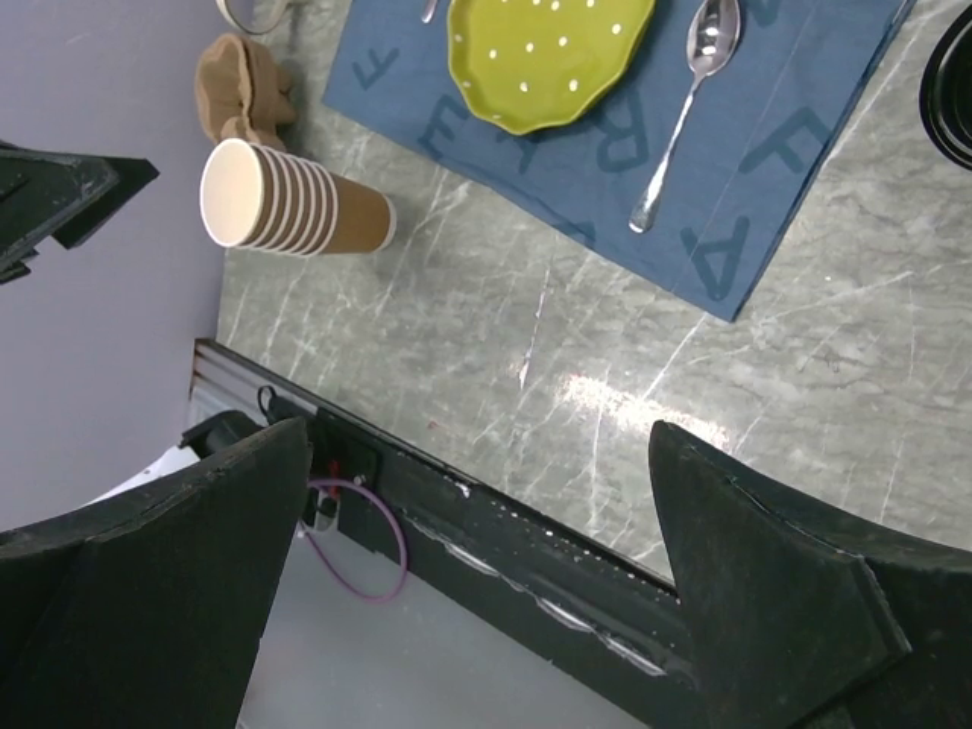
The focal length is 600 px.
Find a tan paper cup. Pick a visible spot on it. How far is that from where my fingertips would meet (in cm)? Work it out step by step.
Where the fingertips would meet: pixel (475, 435), depth ≈ 14.9 cm
Tan paper cup: pixel (234, 186), depth ≈ 51.2 cm
Forward = object depth − fingertip depth = 51.2 − 14.9 = 36.3 cm
Right of the fingertips ≈ -22.1 cm
Down from the fingertips ≈ -17.0 cm
Total distance = √(forward² + right² + down²) = √(36.3² + (-22.1)² + (-17.0)²) = 45.8 cm
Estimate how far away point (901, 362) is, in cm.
37.4
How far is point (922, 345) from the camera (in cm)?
36.7
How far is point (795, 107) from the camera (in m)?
0.396
